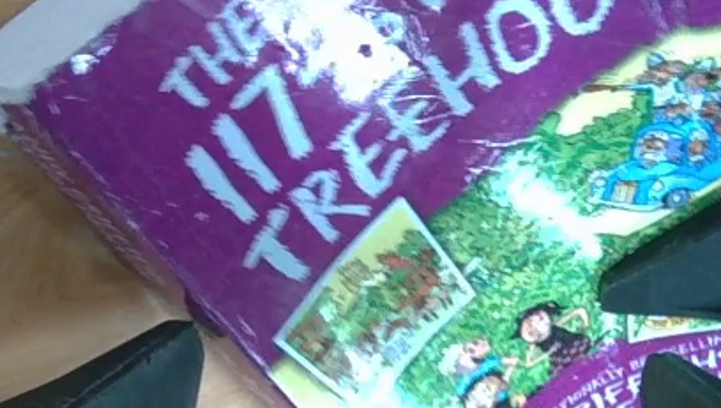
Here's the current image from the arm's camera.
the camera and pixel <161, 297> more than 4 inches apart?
yes
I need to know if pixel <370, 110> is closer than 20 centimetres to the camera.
yes
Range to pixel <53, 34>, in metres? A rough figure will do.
0.11 metres
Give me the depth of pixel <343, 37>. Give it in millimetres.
121 millimetres
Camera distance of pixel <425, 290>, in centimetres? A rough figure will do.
16 centimetres
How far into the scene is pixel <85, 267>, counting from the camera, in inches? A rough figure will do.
6 inches
